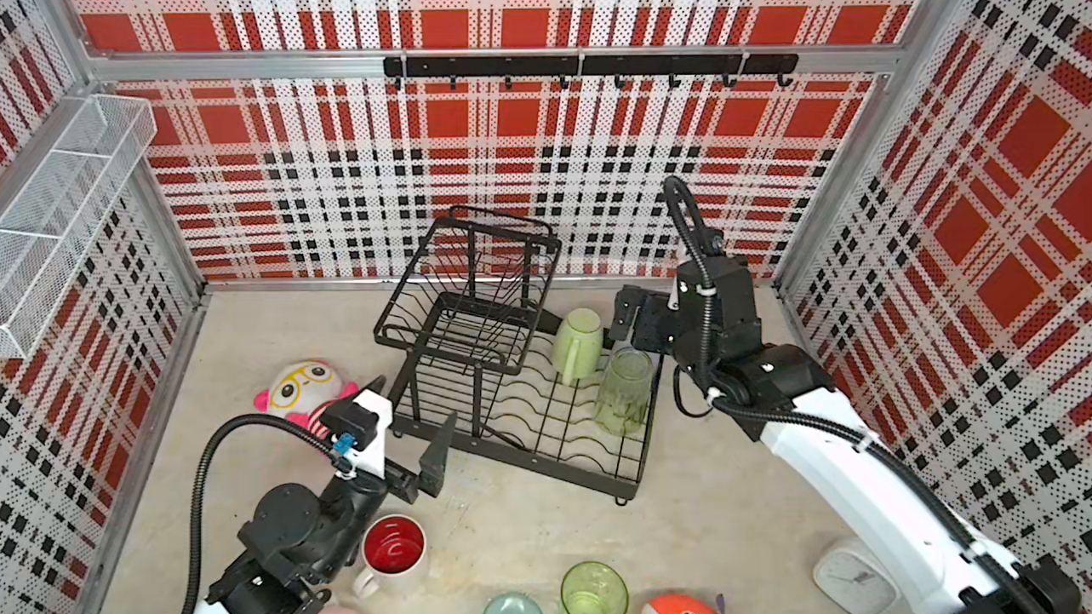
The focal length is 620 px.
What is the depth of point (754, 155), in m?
1.060
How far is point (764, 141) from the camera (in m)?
1.040
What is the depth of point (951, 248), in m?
0.864
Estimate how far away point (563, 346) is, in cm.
101.5
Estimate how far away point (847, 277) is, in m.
1.081
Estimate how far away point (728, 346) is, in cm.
57.5
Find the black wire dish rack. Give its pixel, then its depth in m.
(477, 374), 0.823 m
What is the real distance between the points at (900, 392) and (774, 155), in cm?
43.3
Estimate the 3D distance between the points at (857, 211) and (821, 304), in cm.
18.4
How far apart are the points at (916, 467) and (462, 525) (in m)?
0.680
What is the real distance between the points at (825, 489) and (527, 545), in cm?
47.3
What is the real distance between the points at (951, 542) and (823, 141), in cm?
81.2
